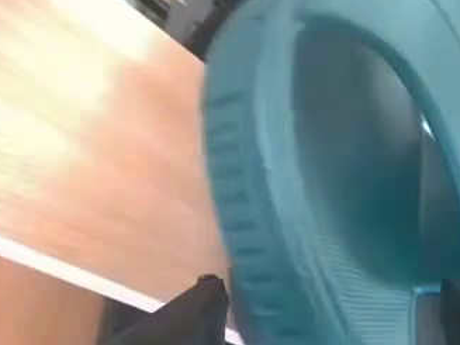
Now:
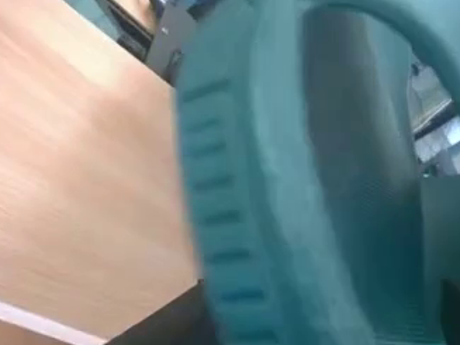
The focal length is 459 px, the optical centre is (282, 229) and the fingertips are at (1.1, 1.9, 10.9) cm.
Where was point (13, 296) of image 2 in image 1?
[46, 246]
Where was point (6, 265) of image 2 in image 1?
[37, 216]
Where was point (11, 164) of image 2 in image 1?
[38, 123]
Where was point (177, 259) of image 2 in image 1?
[194, 214]
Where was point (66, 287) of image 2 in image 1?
[93, 238]
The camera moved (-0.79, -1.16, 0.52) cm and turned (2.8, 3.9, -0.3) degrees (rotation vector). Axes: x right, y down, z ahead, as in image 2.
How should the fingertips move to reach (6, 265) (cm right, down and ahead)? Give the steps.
Same point in image 1: (37, 216)
Lens distortion: small
With the camera's turn undone = (37, 216) rotated by (-2.8, -3.9, 0.3) degrees = (-5, 237)
Shift in y = 237 - 265 = -28 px
Pixels from centre = 237 - 229 = 8 px
Depth = (focal length * move down - pixels from centre * move ahead) / shift = (459 * (-1.16) - 8 * 0.52) / (-28) = (-532.44 - 4.16) / (-28) = -536.6 / (-28) = 19.2 cm
Right of the camera = (x - centre x) * depth / focal length = (6 - 282) * 19.2 / 459 = -11.5 cm
Down from the camera = (y - centre y) * depth / focal length = (265 - 229) * 19.2 / 459 = 1.5 cm
Offset = (right, down, depth) - fingertips = (-11.5, 1.5, 19.2) - (1.1, 1.9, 10.9) = (-12.6, -0.4, 8.3) cm
Between the fingers? no
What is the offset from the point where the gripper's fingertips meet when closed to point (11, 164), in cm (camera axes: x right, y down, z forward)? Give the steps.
Same point in image 1: (38, 123)
Lens distortion: small
With the camera's turn undone = (38, 123) rotated by (-2.8, -3.9, 0.3) degrees = (0, 141)
Shift in y = 141 - 164 = -23 px
Pixels from centre = 141 - 229 = -88 px
Depth = (focal length * move down - pixels from centre * move ahead) / shift = (459 * (-1.16) - (-88) * 0.52) / (-23) = (-532.44 - (-45.76)) / (-23) = -486.68 / (-23) = 21.2 cm
Right of the camera = (x - centre x) * depth / focal length = (11 - 282) * 21.2 / 459 = -12.5 cm
Down from the camera = (y - centre y) * depth / focal length = (164 - 229) * 21.2 / 459 = -3.0 cm
Offset = (right, down, depth) - fingertips = (-12.5, -3.0, 21.2) - (1.1, 1.9, 10.9) = (-13.6, -4.9, 10.3) cm
Between the fingers? no
